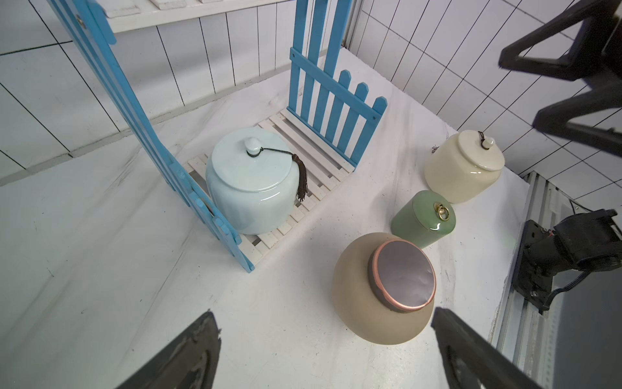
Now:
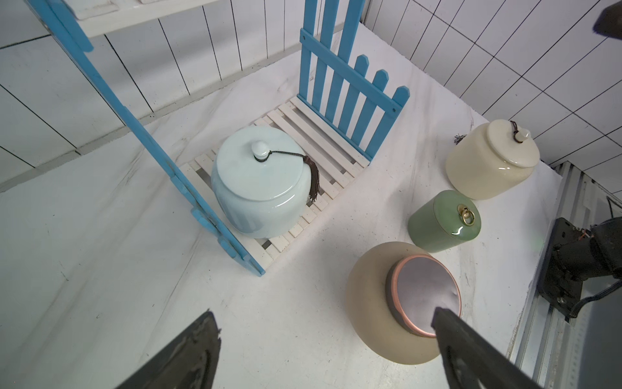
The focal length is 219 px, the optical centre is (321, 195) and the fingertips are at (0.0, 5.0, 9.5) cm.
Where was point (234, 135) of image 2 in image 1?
[228, 135]
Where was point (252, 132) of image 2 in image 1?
[246, 132]
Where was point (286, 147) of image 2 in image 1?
[276, 146]
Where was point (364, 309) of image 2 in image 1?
[349, 294]
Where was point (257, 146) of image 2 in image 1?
[249, 142]
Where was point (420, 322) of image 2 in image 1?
[399, 296]
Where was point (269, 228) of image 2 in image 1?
[259, 223]
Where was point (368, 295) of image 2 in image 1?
[352, 279]
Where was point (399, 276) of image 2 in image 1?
[379, 257]
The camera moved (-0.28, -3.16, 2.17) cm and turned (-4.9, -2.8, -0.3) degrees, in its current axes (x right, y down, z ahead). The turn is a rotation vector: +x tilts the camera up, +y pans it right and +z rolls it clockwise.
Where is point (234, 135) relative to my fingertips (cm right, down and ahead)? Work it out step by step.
Match in image 1: (228, 135)
Lens distortion: small
Without the rotation = (228, 135) rotated by (4.9, 2.8, 0.3) degrees = (238, 115)
Parallax in y = 115 − 135 = -20 px
Pixels from centre = 115 − 195 = -80 px
Depth = (focal length × move down − pixels from centre × move ahead) ÷ parallax = (219 × (-3.16) − (-80) × 2.17) ÷ (-20) = (-692.04 − (-173.6)) ÷ (-20) = -518.44 ÷ (-20) = 25.9 cm
Right of the camera ≈ -10.3 cm
Down from the camera ≈ -6.7 cm
From the fingertips = (right, down, depth) − fingertips = (-10.3, -6.7, 25.9) − (0.0, 5.0, 9.5) = (-10.3, -11.7, 16.4) cm
Between the fingers? no
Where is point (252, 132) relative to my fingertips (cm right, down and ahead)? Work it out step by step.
Match in image 1: (246, 132)
Lens distortion: small
Without the rotation = (246, 132) rotated by (4.9, 2.8, 0.3) degrees = (256, 112)
Parallax in y = 112 − 132 = -20 px
Pixels from centre = 112 − 195 = -83 px
Depth = (focal length × move down − pixels from centre × move ahead) ÷ parallax = (219 × (-3.16) − (-83) × 2.17) ÷ (-20) = (-692.04 − (-180.11)) ÷ (-20) = -511.93 ÷ (-20) = 25.6 cm
Right of the camera ≈ -8.0 cm
Down from the camera ≈ -6.9 cm
From the fingertips = (right, down, depth) − fingertips = (-8.0, -6.9, 25.6) − (0.0, 5.0, 9.5) = (-8.0, -11.9, 16.1) cm
Between the fingers? no
